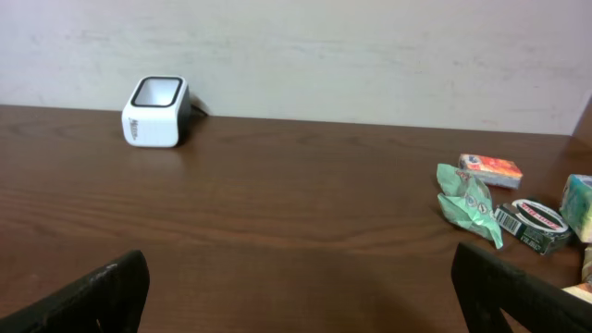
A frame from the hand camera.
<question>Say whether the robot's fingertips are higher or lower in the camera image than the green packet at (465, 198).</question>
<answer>lower</answer>
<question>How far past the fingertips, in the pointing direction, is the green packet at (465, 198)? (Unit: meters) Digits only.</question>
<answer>0.245</answer>
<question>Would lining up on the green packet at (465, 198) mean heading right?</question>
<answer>yes</answer>
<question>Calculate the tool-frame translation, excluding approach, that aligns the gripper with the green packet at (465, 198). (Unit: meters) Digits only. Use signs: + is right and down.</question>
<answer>0.209, 0.117</answer>
